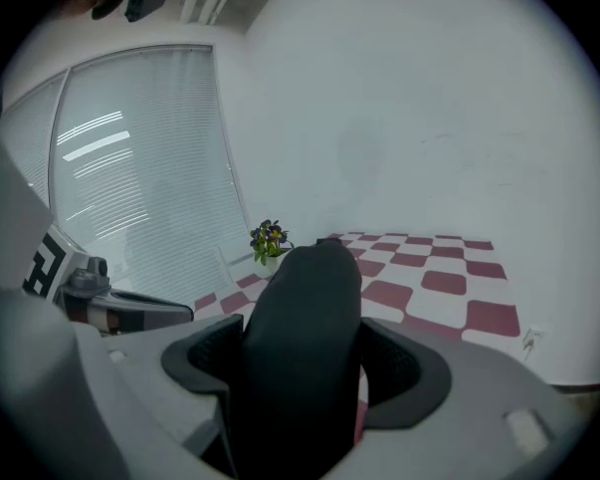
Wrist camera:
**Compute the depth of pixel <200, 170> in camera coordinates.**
26.7 in

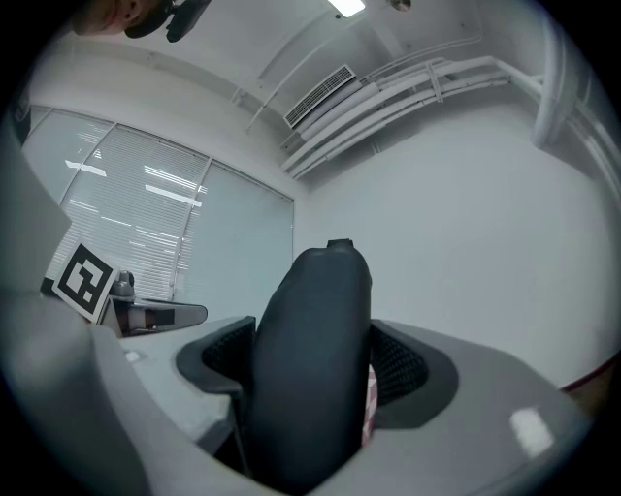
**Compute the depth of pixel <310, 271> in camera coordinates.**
3.9 in

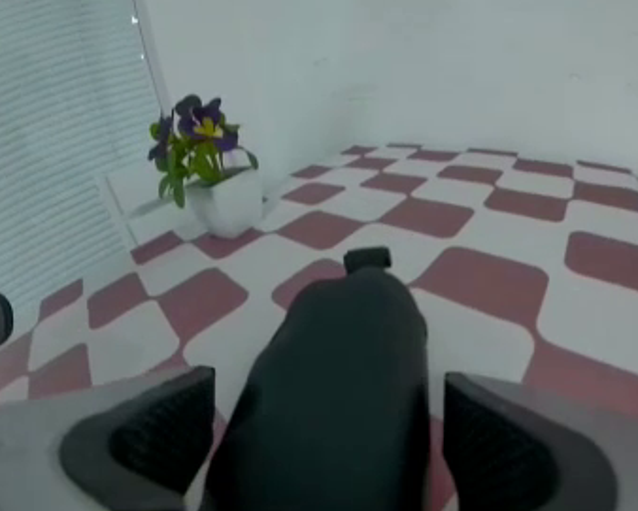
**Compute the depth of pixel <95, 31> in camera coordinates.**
18.2 in

